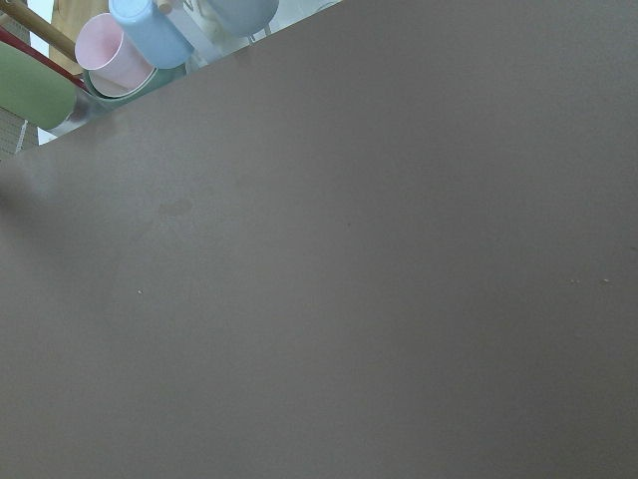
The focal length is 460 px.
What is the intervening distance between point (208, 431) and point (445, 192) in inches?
11.78

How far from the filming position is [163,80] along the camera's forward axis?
585 mm

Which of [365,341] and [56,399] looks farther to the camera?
[56,399]

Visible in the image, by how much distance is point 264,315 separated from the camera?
1.398 ft

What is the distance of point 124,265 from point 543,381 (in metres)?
0.41

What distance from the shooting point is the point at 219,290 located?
44.6cm

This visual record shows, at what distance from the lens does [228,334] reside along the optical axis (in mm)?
433

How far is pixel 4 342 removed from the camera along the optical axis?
0.51m

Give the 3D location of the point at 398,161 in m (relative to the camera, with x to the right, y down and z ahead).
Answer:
(0.071, -0.073, 0.417)

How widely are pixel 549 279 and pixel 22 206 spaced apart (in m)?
0.57

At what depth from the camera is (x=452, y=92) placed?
0.41 meters

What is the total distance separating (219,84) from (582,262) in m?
0.39

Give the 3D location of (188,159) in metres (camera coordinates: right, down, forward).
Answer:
(-0.138, -0.087, 0.488)

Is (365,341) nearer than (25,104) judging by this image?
Yes

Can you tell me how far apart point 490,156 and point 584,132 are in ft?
0.24

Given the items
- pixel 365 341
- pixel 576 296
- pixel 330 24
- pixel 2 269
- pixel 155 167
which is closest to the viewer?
pixel 576 296

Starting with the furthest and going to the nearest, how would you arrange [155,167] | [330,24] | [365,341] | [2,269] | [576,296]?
1. [2,269]
2. [155,167]
3. [330,24]
4. [365,341]
5. [576,296]

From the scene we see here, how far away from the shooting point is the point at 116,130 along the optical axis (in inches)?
20.77

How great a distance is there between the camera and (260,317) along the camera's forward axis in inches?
16.80

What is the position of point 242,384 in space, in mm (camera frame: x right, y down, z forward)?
(-69, 129, 419)

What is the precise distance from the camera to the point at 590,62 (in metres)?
0.38

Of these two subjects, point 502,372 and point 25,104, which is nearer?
point 502,372

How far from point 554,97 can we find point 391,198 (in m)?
0.16
